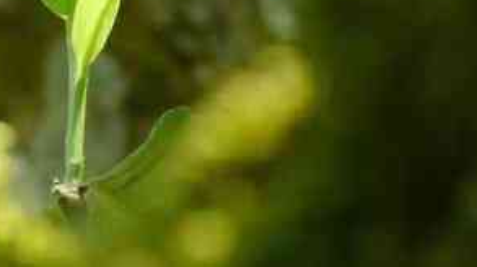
Is point <306, 196> nearer to the camera than the thin green stem, or the other way round?
(A) point <306, 196>
(B) the thin green stem
Answer:
(A) point <306, 196>
Report the point-to-point distance between point <282, 171> and the thin green stem at <75, 121>.
(A) 0.119 m
(B) 0.061 m
Answer:
(A) 0.119 m
I'd like to know the distance between the dark green leaf at <145, 153> and the tea plant sprout at <82, 21>.
(A) 0.009 m
(B) 0.025 m
(C) 0.015 m
Answer:
(B) 0.025 m
which one closer to camera, the tea plant sprout at <82, 21> or point <344, 179>?
(A) the tea plant sprout at <82, 21>
(B) point <344, 179>
Answer:
(B) point <344, 179>
what depth is the dark green leaf at <145, 153> at
(A) 0.690 m
(B) 0.385 m
Answer:
(B) 0.385 m
depth from camera for point <282, 171>
(A) 0.582 m
(B) 0.275 m
Answer:
(B) 0.275 m
What distance separates point <357, 131> from the camera?
(A) 0.271 m
(B) 0.124 m
Answer:
(A) 0.271 m
